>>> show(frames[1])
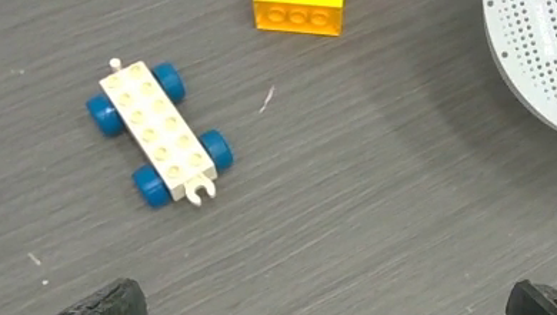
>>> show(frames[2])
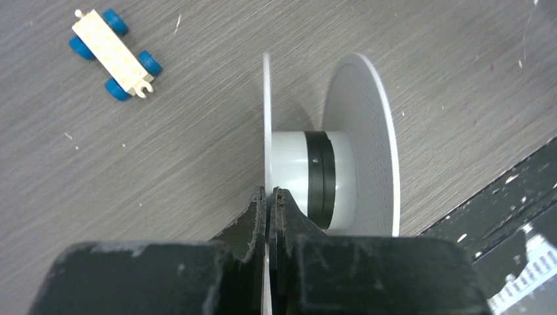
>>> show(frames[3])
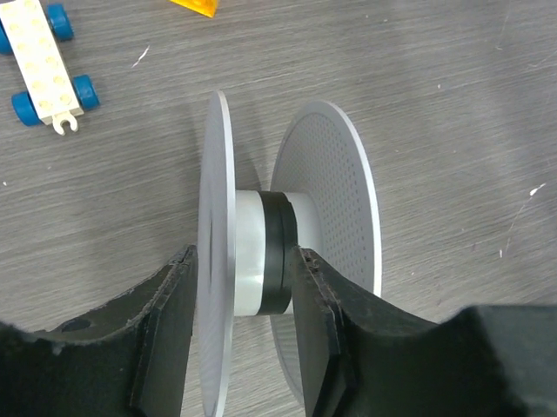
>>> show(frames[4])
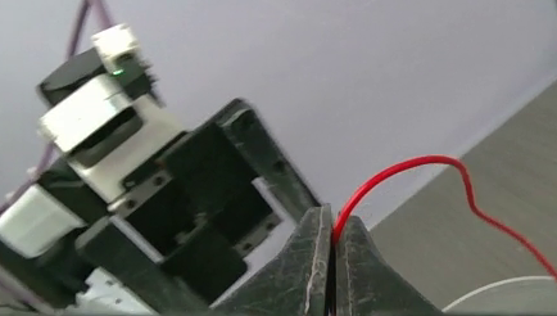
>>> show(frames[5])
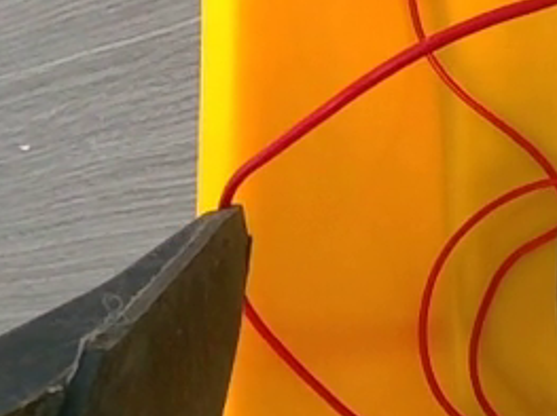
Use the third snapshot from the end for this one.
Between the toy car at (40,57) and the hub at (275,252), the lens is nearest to the hub.
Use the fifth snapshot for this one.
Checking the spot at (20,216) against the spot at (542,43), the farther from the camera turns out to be the spot at (20,216).
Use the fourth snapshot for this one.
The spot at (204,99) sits 870 mm from the camera.
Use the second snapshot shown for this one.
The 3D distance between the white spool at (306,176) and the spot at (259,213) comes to 90 mm.
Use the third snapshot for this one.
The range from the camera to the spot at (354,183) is 179 mm.
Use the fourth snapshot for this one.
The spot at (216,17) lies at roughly 830 mm from the camera.
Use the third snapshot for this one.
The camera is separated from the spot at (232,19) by 359 mm.
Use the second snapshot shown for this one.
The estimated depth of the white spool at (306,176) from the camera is 189 mm.
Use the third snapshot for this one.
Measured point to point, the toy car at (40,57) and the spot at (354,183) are 269 mm apart.
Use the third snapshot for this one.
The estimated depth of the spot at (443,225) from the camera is 404 mm.
